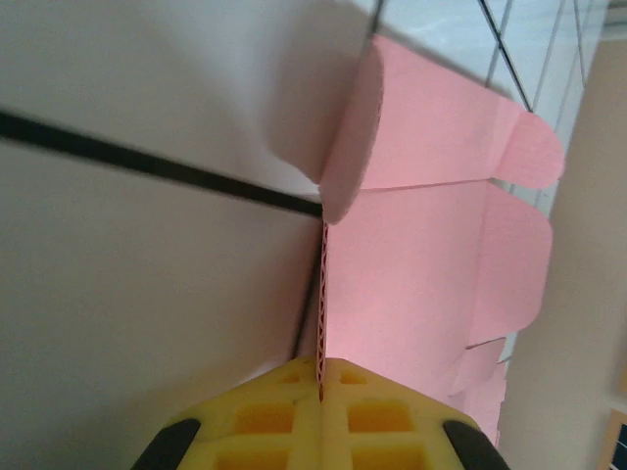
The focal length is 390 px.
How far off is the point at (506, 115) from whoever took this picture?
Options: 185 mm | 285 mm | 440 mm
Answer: 185 mm
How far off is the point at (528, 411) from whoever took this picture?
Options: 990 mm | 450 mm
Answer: 450 mm
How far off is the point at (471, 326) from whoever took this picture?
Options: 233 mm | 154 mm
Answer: 233 mm
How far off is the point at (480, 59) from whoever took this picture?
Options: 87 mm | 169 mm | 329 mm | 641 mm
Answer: 169 mm
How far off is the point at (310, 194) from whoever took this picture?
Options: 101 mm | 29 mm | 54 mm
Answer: 101 mm
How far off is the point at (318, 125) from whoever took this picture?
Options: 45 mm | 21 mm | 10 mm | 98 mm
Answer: 98 mm
